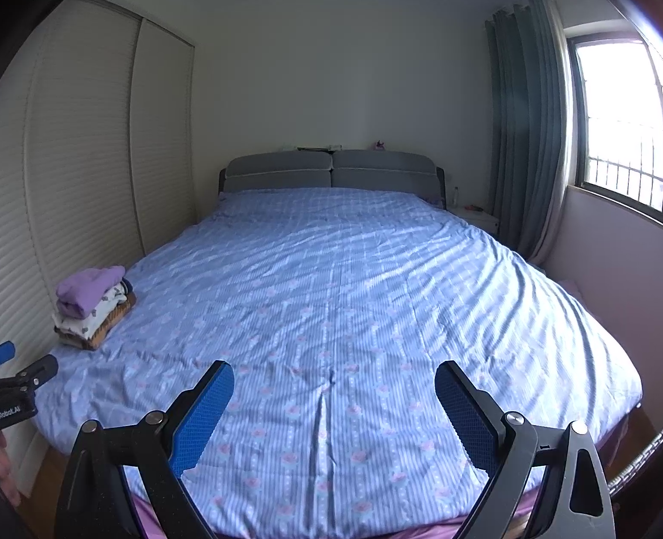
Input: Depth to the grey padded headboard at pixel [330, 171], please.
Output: It's about 204 cm away.
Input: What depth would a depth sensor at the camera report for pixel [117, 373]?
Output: About 40 cm from the camera.
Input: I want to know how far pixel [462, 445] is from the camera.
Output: 30 cm.
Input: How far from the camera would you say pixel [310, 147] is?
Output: Approximately 219 cm.
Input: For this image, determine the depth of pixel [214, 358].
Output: Looks like 48 cm.
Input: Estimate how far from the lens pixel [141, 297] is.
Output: Approximately 67 cm.
